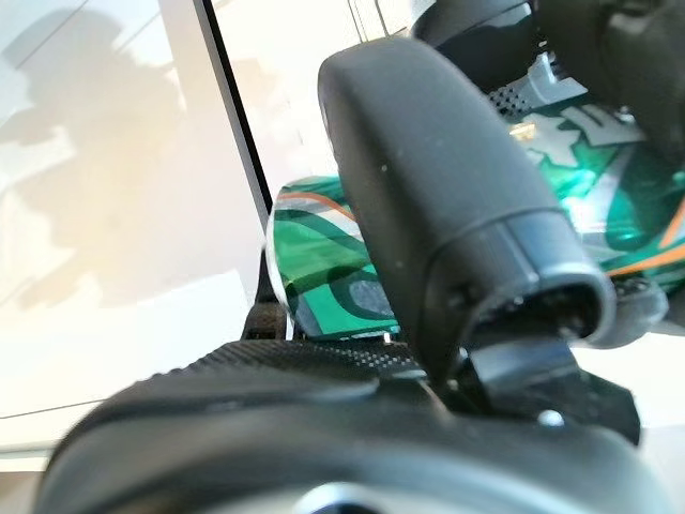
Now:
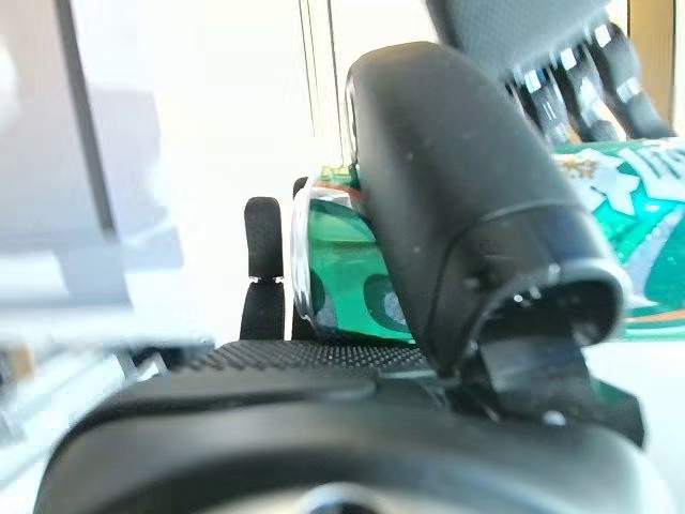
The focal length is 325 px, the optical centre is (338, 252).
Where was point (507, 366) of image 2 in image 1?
moved
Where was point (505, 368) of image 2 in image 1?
moved
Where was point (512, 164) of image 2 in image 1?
moved
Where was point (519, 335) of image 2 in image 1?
on the gripper
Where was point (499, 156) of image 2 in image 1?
moved
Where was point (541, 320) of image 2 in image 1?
on the gripper
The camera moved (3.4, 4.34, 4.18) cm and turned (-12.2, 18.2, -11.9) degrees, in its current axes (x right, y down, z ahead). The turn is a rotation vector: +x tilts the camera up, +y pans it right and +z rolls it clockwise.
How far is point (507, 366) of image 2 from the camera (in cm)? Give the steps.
Match in image 1: it moved, so can't triangulate
Estimated depth ≈ 5.0 cm
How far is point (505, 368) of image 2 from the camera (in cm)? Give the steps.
Match in image 1: it moved, so can't triangulate
Estimated depth ≈ 5.0 cm
